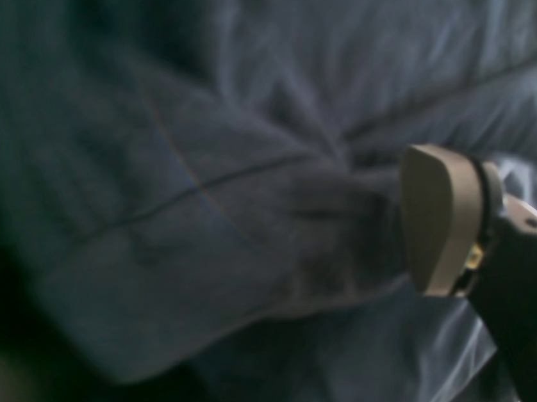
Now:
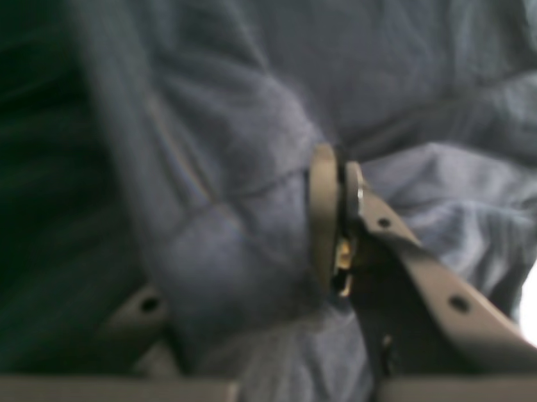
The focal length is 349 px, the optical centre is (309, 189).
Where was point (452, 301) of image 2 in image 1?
on the gripper
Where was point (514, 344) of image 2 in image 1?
on the gripper
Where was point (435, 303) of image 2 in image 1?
on the gripper
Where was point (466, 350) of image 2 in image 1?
on the gripper
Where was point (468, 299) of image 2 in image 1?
on the gripper
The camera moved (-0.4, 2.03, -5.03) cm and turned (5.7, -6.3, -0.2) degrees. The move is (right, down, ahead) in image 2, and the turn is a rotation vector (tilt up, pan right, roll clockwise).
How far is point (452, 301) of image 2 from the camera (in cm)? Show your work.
Same point in image 1: it moves with the camera, so can't triangulate
Estimated depth: about 6.3 cm
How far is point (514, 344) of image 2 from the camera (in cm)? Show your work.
Same point in image 1: it moves with the camera, so can't triangulate
Estimated depth: about 5.3 cm
